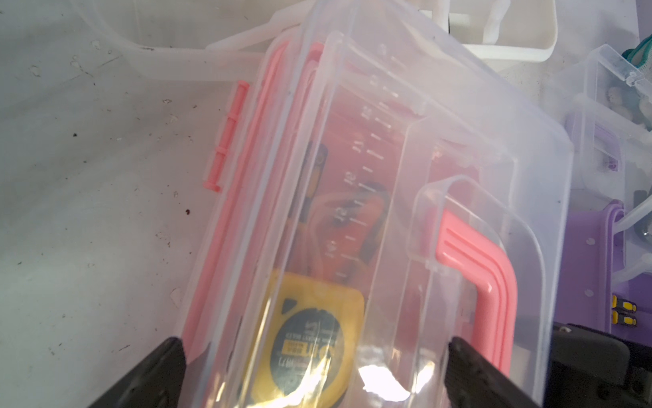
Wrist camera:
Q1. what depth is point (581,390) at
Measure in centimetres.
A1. 17.6 cm

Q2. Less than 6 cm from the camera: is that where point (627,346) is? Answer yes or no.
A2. no

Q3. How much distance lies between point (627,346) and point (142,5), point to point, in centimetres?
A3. 34.7 cm

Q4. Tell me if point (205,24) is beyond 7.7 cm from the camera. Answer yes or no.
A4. yes

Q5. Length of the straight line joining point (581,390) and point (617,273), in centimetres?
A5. 15.0 cm

